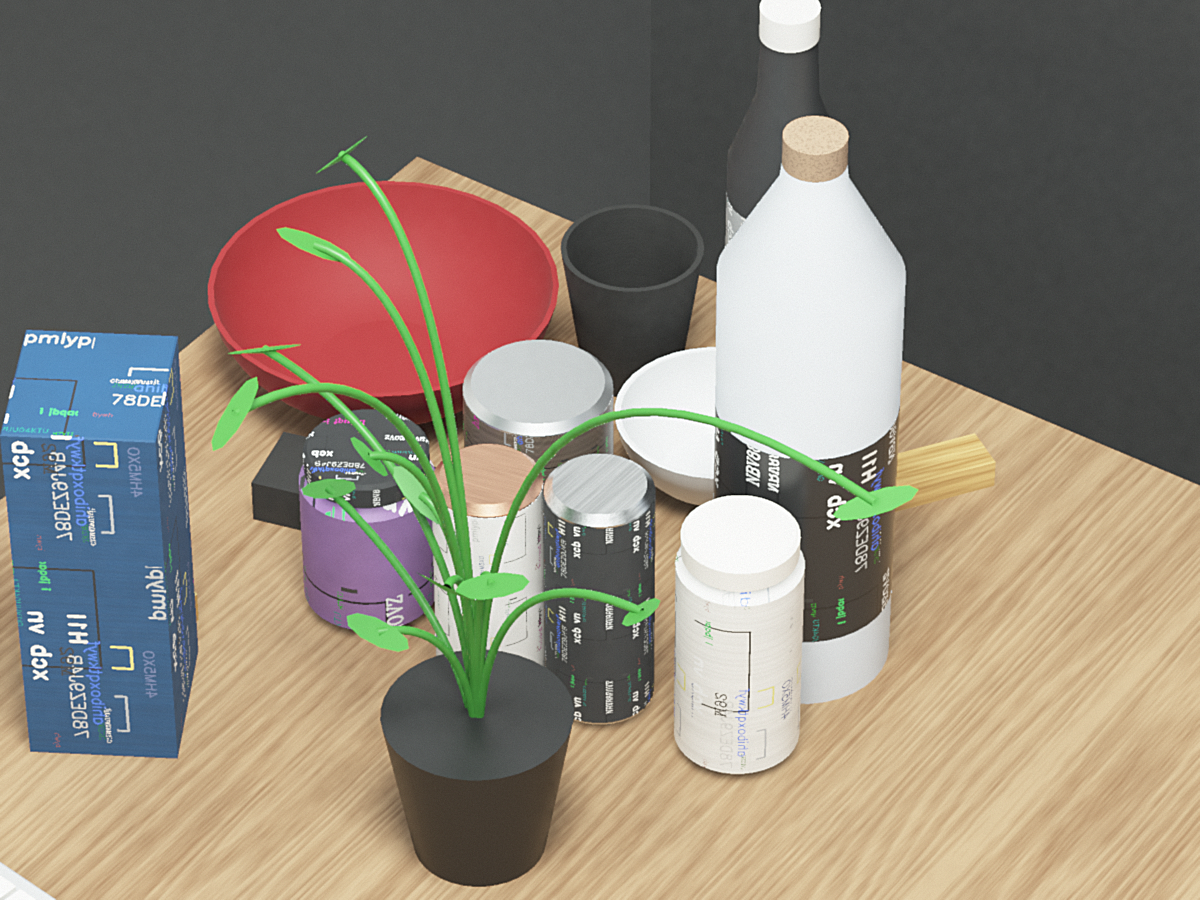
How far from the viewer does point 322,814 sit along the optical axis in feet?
8.248

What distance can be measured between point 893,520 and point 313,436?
11.30 inches

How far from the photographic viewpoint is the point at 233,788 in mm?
2528

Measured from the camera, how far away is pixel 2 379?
382.3 cm

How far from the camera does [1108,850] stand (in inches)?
98.21

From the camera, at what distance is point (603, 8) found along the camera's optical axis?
4.184 m

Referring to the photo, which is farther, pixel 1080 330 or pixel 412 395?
pixel 1080 330

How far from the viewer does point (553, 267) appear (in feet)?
9.027

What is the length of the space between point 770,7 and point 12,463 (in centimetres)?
46.6

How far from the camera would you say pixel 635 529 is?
8.154 feet

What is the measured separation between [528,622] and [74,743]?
227 mm

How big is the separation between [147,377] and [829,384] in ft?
1.040

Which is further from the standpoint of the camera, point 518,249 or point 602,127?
point 602,127

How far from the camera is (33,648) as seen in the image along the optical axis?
250.4 centimetres

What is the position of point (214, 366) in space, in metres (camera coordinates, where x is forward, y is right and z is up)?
(2.777, -0.203, 0.044)

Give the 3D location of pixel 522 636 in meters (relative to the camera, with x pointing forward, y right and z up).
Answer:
(2.537, -0.037, -0.090)

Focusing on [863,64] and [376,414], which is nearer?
[376,414]

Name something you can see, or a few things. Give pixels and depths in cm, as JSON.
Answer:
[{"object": "bottle", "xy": [816, 391], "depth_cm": 244.9}, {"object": "cup", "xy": [631, 285], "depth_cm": 277.6}]
